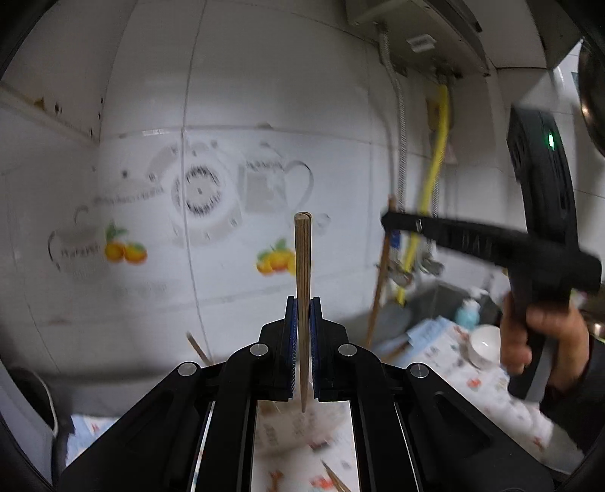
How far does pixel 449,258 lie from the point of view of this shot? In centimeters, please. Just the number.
60.0

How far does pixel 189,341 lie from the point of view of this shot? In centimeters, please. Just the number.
31.5

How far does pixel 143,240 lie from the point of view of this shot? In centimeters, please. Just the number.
25.5

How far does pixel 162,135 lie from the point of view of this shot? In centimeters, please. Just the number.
23.6

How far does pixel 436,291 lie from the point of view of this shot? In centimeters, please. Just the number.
62.2

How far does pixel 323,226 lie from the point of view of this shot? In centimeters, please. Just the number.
39.2

